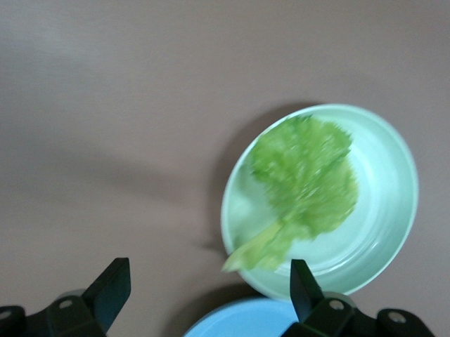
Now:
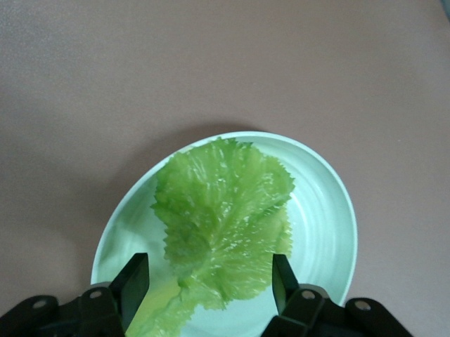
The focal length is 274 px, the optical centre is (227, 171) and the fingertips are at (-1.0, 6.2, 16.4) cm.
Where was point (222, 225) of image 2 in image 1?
[300, 180]
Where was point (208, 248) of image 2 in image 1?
[294, 197]
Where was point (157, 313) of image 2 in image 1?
[268, 244]
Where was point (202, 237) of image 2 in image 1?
[288, 189]
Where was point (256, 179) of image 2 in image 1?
[320, 141]
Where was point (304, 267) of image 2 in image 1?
[373, 203]
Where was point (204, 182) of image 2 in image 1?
[281, 152]
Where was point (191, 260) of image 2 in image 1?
[284, 205]
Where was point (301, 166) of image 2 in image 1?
[355, 123]
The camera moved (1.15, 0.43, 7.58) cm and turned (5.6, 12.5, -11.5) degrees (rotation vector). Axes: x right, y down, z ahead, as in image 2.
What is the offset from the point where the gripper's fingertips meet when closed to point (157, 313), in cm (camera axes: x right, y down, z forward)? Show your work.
In image 1: (268, 244)
Lens distortion: small
Corrected for the turn = (268, 244) rotated by (-5.6, -12.5, 11.5) degrees = (190, 274)
Parallax in y = 274 − 313 = -39 px
Pixels from centre = 274 − 171 = 103 px
Depth = (focal length × move down − pixels from centre × move ahead) / parallax = (274 × 0.43 − 103 × 7.58) / (-39) = (117.82 − 780.74) / (-39) = -662.92 / (-39) = 17.0 cm
Right of the camera = (x − centre x) × depth / focal length = (157 − 227) × 17.0 / 274 = -4.3 cm
Down from the camera = (y − centre y) × depth / focal length = (313 − 171) × 17.0 / 274 = 8.8 cm
Offset = (right, down, depth) − fingertips = (-4.3, 8.8, 17.0) − (-1.0, 6.2, 16.4) = (-3.3, 2.6, 0.6) cm
Would closing now pinch that exact spot? no
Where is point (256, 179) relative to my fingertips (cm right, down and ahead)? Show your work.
In image 1: (320, 141)
Lens distortion: small
Corrected for the turn = (320, 141) rotated by (-5.6, -12.5, 11.5) degrees = (258, 181)
Parallax in x = 258 − 256 = 2 px, too small to triangulate
Depth by eye ≈ 18.2 cm
Right of the camera = (x − centre x) × depth / focal length = (256 − 227) × 18.2 / 274 = 1.9 cm
Down from the camera = (y − centre y) × depth / focal length = (179 − 171) × 18.2 / 274 = 0.5 cm
Offset = (right, down, depth) − fingertips = (1.9, 0.5, 18.2) − (-1.0, 6.2, 16.4) = (2.9, -5.7, 1.8) cm
Would closing now pinch that exact spot? no
